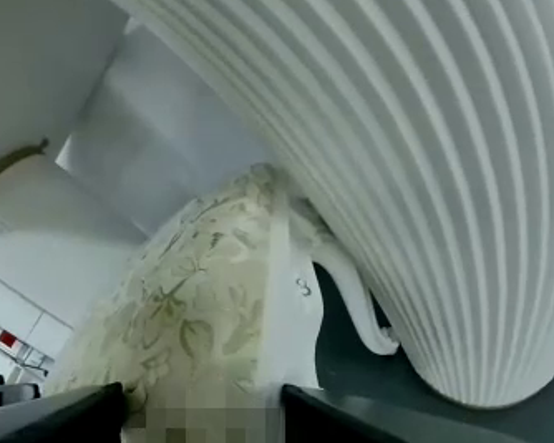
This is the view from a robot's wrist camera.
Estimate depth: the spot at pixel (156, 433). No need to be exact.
From where the picture was taken, the spot at pixel (156, 433) is about 7 centimetres away.
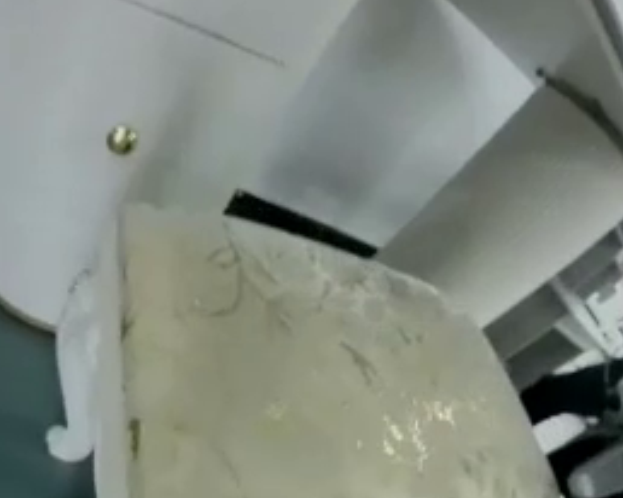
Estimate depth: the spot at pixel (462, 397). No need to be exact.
From where the picture was taken, the spot at pixel (462, 397) is about 24 centimetres away.
